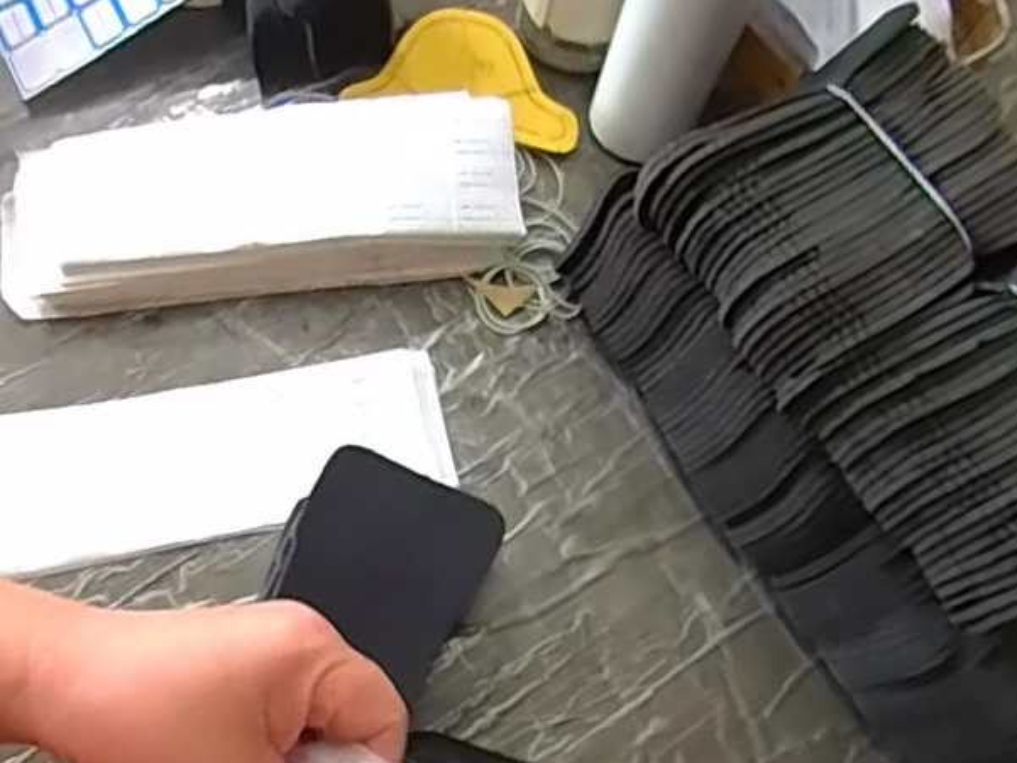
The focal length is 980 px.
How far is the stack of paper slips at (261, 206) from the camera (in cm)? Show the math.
Edges: (0, 231), (518, 177)
True span ≈ 29.4 cm
Span in pixels = √((518 − 0)² + (231 − 177)²) = 521 px
Depth = focal length × true span ÷ span in pixels = 980 × 29.4 ÷ 521 = 55.3 cm
